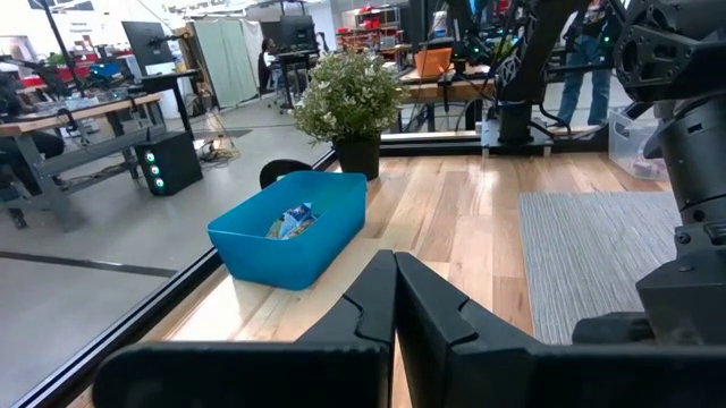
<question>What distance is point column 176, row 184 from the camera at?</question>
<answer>That's 3.370 m.</answer>
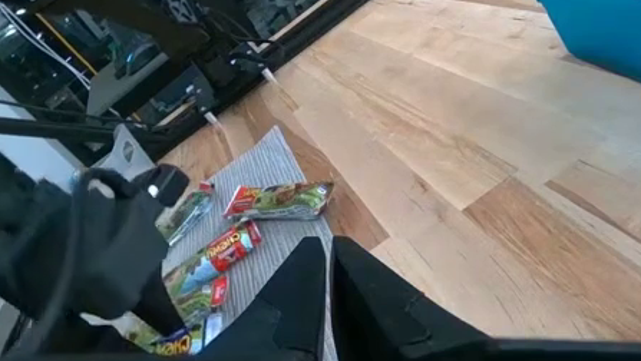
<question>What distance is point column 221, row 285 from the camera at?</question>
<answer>That's 0.364 m.</answer>
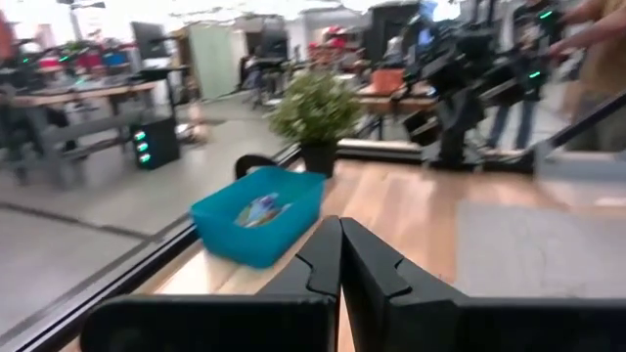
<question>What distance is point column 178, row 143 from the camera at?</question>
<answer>That's 3.612 m.</answer>
